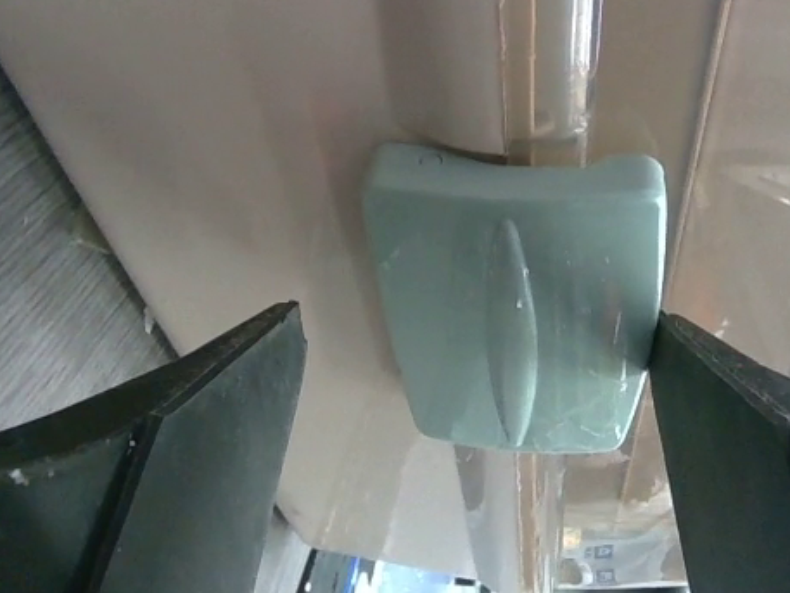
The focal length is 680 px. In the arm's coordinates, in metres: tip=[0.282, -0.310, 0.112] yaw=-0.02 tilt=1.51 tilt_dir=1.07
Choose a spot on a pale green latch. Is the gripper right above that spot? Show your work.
Pale green latch: pixel (517, 241)
Where the gripper would land: (58, 320)
Offset right in the image ≈ -0.033 m (measured in the arm's xy plane; from this camera angle, the point appears right of the landing spot)
Offset up in the image ≈ 0.010 m
Image right, in the arm's axes = (cos(yaw), sin(yaw)) = (cos(-0.02), sin(-0.02)) = (1.000, -0.020)
Image up, in the arm's axes = (-sin(yaw), cos(yaw)) = (0.020, 1.000)
Move = offset right * image right + offset up * image up = -0.033 * (1.000, -0.020) + 0.010 * (0.020, 1.000) = (-0.033, 0.011) m
New position = tip + move = (0.282, -0.310) + (-0.033, 0.011) = (0.249, -0.299) m
Distance to move = sqrt((-0.033)^2 + 0.011^2) = 0.035 m
Lined up (within 0.02 m)? 0.035 >= 0.02, so no
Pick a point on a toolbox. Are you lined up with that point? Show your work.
Toolbox: pixel (189, 33)
Where the gripper would land: (58, 320)
Offset right in the image ≈ -0.052 m (measured in the arm's xy plane; from this camera angle, the point appears right of the landing spot)
Offset up in the image ≈ 0.043 m
Image right, in the arm's axes = (cos(yaw), sin(yaw)) = (cos(-0.02), sin(-0.02)) = (1.000, -0.020)
Image up, in the arm's axes = (-sin(yaw), cos(yaw)) = (0.020, 1.000)
Move = offset right * image right + offset up * image up = -0.052 * (1.000, -0.020) + 0.043 * (0.020, 1.000) = (-0.051, 0.044) m
New position = tip + move = (0.282, -0.310) + (-0.051, 0.044) = (0.231, -0.266) m
Distance to move = sqrt((-0.051)^2 + 0.044^2) = 0.067 m
Lined up (within 0.02 m)? 0.067 >= 0.02, so no
